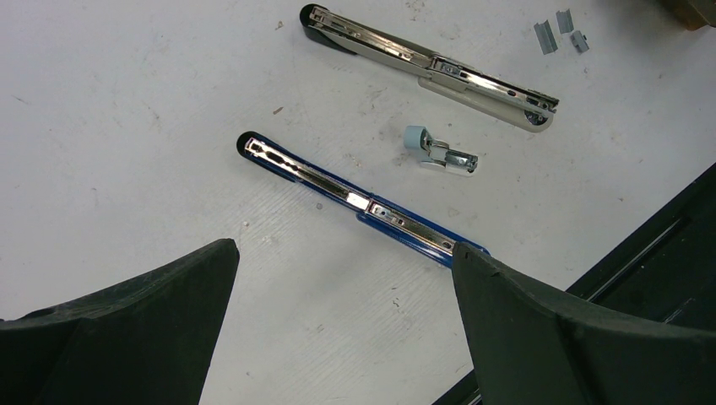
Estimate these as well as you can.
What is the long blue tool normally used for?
fastening papers together
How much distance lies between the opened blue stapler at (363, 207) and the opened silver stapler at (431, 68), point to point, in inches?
6.3 in
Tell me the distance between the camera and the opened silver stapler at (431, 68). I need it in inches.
14.8 in
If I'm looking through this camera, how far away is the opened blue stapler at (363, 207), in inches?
14.4 in
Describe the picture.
Two opened staplers, one blue and one silver, lie on a white surface with a small light blue and silver object and some staple strips nearby, and dark gripper fingers show at the bottom.
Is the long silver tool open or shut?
open
